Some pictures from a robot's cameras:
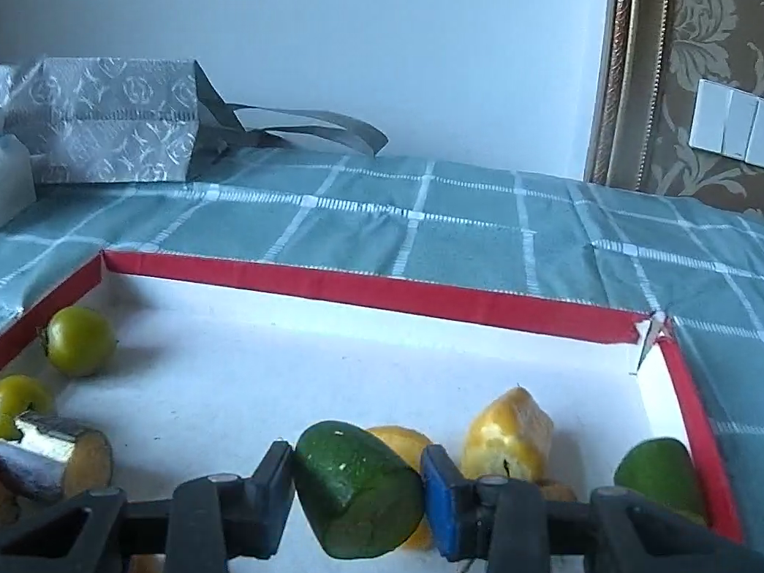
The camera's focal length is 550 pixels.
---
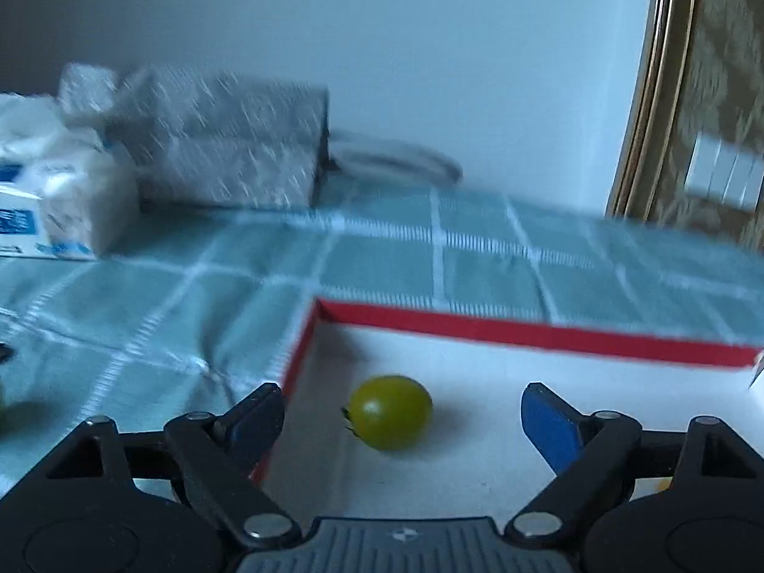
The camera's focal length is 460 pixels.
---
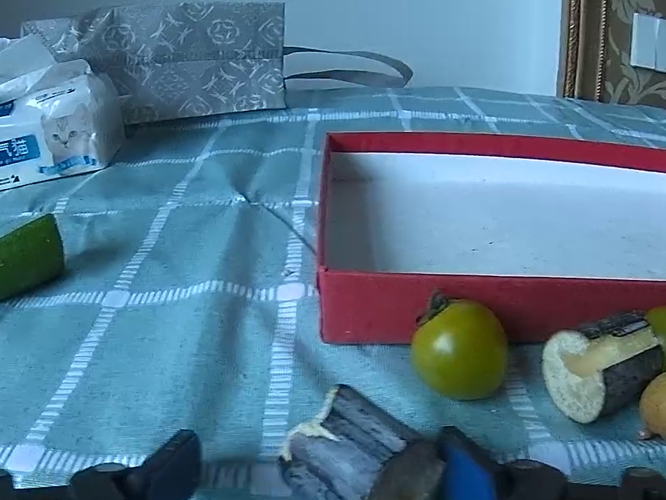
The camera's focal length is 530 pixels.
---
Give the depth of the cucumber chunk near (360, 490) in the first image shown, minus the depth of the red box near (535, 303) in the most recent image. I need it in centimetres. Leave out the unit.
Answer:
-7.4
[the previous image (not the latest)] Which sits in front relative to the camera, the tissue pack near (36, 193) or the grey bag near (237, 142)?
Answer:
tissue pack
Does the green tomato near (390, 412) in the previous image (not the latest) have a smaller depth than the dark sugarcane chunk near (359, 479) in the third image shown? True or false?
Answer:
false
